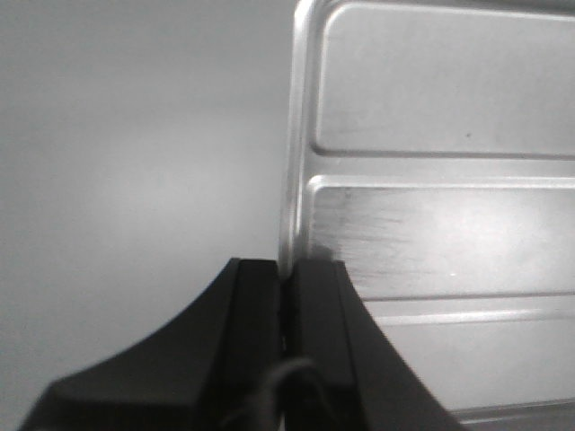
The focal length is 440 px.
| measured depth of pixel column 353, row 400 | 6.4 centimetres. |
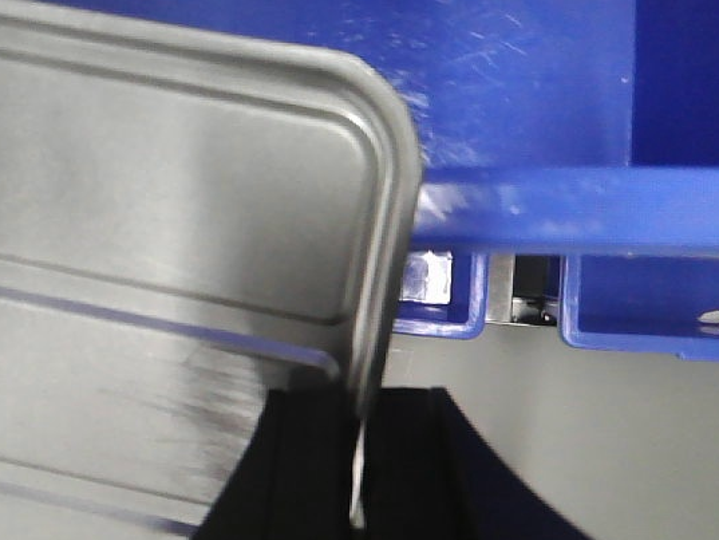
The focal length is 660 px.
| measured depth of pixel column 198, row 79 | 11.7 centimetres. |
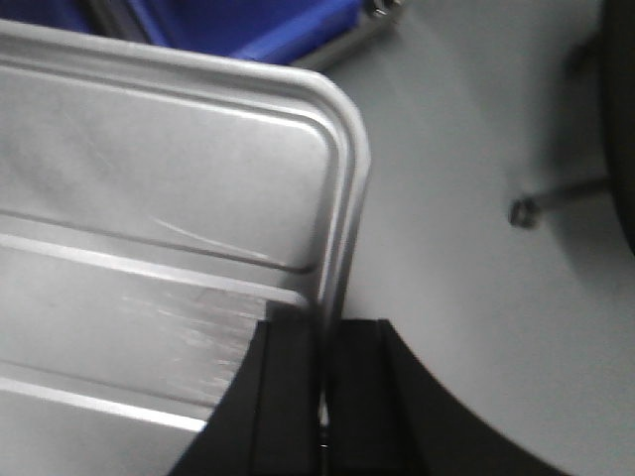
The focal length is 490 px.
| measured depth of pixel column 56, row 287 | 14.0 centimetres. |
